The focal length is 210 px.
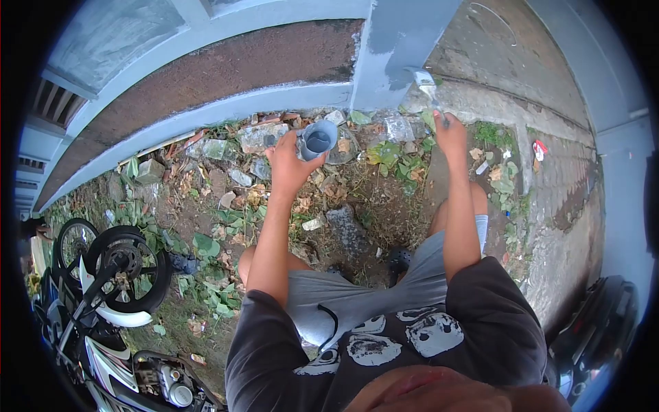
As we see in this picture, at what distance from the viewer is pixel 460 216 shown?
384 millimetres

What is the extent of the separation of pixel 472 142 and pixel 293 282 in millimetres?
1015

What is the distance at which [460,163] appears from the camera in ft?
1.262

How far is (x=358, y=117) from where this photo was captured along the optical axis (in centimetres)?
74.8

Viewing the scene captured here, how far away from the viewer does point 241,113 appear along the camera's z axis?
69.6 centimetres

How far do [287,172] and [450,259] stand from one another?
0.384 m

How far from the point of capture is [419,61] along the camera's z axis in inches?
17.55

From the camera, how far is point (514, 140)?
84.8cm

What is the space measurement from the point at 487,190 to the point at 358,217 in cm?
73.0

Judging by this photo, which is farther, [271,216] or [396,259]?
[396,259]

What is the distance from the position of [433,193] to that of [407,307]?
55.5 centimetres

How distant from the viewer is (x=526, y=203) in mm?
899

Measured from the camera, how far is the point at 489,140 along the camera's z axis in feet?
2.868

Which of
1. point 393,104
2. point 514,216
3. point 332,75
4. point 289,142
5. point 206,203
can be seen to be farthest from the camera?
point 514,216

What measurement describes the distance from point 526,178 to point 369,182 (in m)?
0.961

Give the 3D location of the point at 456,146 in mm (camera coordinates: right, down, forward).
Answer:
(248, -122, 384)

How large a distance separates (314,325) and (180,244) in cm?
83.7

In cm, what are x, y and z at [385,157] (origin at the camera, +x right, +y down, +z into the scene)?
(18.9, -18.7, 82.1)

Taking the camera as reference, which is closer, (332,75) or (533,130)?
(332,75)

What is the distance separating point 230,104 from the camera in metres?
0.634

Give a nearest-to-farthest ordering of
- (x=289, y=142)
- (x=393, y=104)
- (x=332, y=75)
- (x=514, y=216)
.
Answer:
(x=289, y=142) → (x=332, y=75) → (x=393, y=104) → (x=514, y=216)

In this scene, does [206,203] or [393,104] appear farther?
[206,203]

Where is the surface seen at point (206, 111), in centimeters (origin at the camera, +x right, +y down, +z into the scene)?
(-51.5, -36.1, 64.2)
